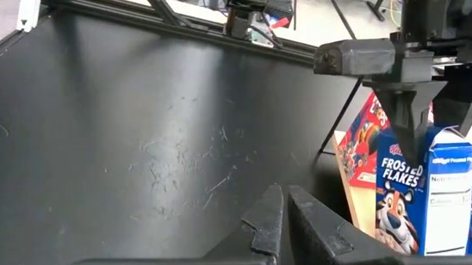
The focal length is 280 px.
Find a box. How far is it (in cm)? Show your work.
Pixel: (423, 193)
Edge pixels: (377, 188), (470, 192)
Apparent size = √((470 - 377)² + (192 - 188)²) = 93 px
Real size ≈ 7.7 cm
Distance = focal length × real size / apparent size = 280 × 7.7 / 93 = 23.2 cm
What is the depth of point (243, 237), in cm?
6.7
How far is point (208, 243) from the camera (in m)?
0.310
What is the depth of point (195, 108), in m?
0.457
